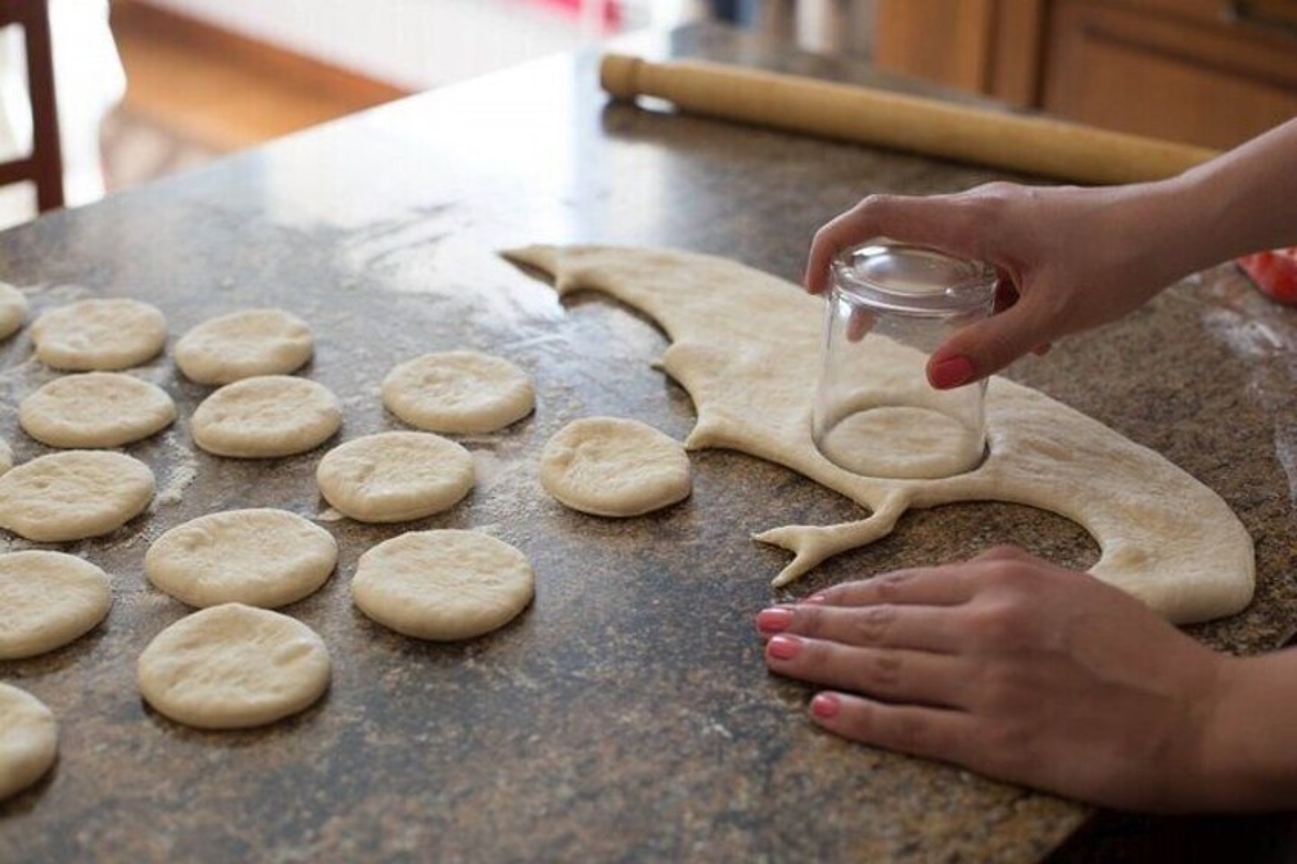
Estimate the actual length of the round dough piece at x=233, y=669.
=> 7.3 centimetres
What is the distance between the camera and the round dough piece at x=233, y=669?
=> 93.6 centimetres
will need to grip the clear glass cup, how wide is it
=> 7.3 centimetres
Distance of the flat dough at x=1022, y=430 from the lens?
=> 109.0 centimetres
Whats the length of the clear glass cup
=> 10.4 centimetres
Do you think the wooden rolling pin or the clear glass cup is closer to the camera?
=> the clear glass cup
